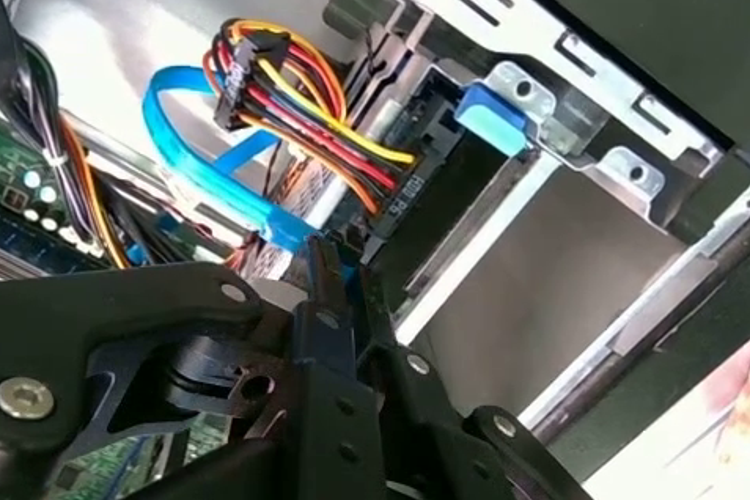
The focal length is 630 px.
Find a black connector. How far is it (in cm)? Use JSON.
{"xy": [264, 46], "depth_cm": 14.5}
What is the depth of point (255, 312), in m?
0.12
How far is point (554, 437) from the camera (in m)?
0.17
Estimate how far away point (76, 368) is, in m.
0.08
